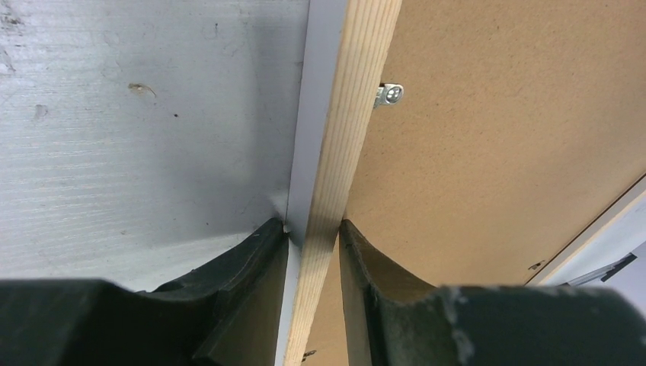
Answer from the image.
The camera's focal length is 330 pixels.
Input: Do I correct left or right to get aligned with the hardboard at x=503, y=154?
Output: right
Input: What is the depth gap between the gripper fingertips and the hardboard at x=503, y=154, along the approach direction only?
Output: 4 centimeters
